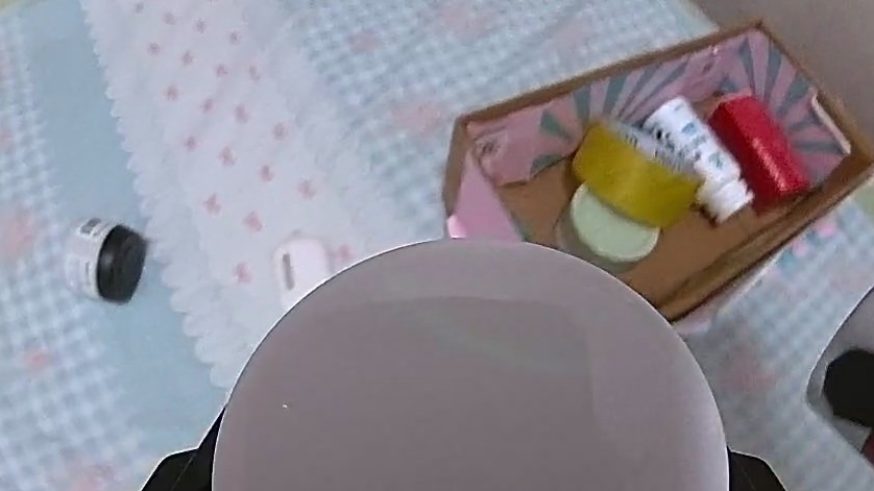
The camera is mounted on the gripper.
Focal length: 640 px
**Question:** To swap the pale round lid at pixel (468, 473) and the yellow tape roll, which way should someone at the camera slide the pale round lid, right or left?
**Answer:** Right

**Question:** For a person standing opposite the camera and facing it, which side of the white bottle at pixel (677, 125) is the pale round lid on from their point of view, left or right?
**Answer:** Right

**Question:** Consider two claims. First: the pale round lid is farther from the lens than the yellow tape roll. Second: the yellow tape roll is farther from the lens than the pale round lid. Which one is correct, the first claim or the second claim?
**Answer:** The second claim

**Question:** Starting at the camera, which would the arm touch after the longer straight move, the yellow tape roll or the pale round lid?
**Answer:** The yellow tape roll

